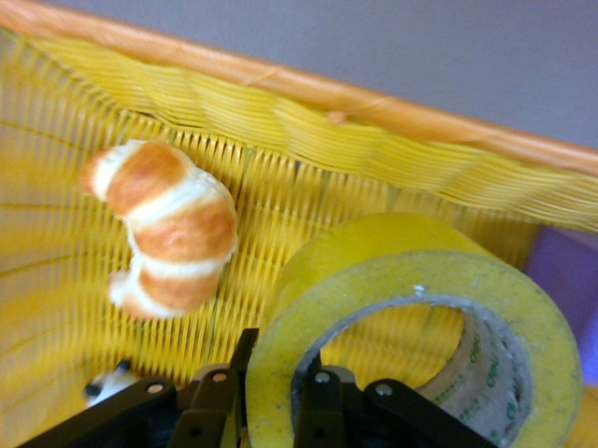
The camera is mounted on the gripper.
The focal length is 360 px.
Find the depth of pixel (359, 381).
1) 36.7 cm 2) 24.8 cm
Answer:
2
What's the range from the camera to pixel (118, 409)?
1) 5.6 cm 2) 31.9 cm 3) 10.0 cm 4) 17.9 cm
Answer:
3
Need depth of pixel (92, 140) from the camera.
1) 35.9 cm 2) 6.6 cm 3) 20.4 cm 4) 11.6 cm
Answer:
3
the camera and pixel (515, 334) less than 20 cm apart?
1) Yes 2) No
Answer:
1
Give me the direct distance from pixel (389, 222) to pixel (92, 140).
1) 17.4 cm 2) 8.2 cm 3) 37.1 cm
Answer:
1
